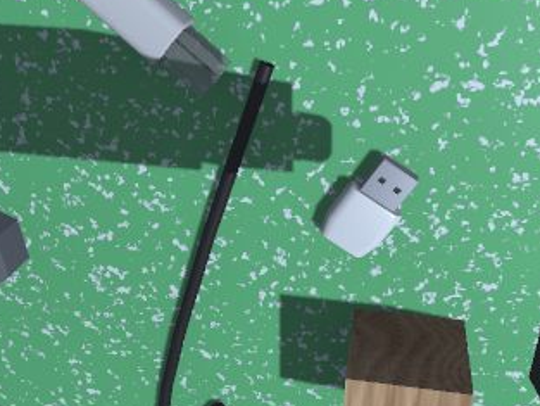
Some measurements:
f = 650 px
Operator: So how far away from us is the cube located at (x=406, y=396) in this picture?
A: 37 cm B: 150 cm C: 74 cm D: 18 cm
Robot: D
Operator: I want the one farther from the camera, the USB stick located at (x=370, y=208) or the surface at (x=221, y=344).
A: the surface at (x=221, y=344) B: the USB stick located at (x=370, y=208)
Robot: A
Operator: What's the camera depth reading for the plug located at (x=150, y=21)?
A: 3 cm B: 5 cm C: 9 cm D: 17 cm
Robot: D
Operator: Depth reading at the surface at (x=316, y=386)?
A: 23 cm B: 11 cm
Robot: A
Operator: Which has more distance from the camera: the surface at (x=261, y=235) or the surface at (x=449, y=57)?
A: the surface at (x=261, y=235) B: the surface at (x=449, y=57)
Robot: A
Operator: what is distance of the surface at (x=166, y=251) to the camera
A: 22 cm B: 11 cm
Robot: A
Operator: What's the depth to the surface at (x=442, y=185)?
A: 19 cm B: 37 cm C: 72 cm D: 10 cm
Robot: A
